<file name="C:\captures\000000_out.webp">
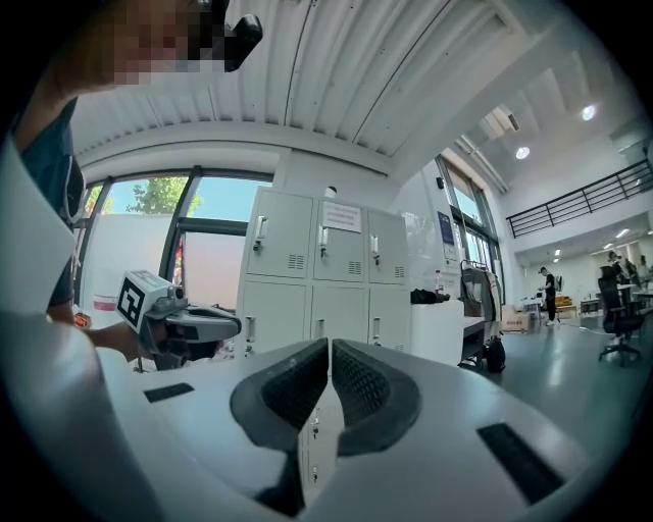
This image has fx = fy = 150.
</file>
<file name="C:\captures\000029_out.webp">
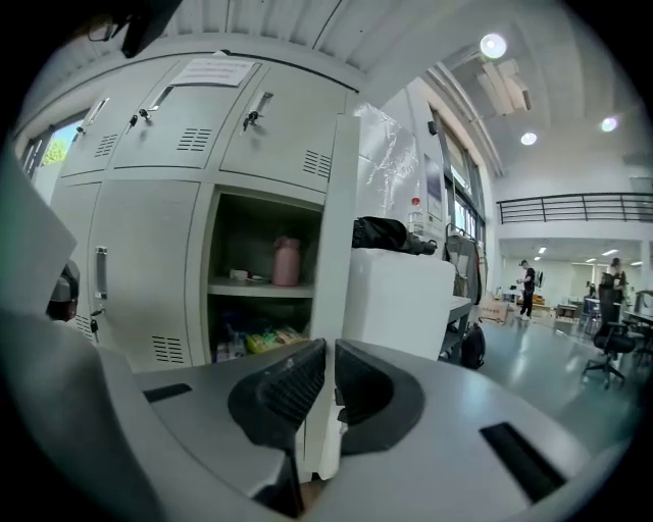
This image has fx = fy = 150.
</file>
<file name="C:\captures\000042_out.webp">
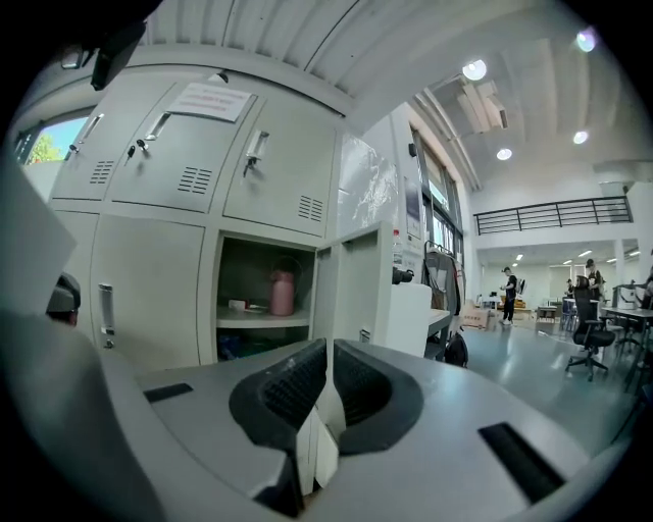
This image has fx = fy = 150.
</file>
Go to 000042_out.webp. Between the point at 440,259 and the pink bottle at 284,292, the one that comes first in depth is the pink bottle at 284,292.
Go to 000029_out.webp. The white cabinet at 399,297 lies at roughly 41.9 centimetres from the camera.
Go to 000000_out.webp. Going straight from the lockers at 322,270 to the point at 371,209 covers 49.4 centimetres.
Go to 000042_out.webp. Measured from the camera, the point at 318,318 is 38.4 centimetres away.
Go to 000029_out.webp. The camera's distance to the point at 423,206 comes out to 122.2 centimetres.
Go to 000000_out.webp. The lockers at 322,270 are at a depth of 73.0 centimetres.
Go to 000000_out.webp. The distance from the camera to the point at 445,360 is 82.3 centimetres.
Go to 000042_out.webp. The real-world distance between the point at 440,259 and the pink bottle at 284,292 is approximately 192.9 centimetres.
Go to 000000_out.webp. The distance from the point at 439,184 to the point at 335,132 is 183.8 centimetres.
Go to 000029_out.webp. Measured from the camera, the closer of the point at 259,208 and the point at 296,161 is the point at 296,161.
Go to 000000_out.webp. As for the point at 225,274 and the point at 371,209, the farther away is the point at 225,274.
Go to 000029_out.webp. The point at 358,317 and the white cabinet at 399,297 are 13.8 centimetres apart.
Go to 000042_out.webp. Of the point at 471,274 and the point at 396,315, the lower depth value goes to the point at 396,315.
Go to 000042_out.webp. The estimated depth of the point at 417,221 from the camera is 160.7 centimetres.
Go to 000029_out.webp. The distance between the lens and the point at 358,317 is 38.5 centimetres.
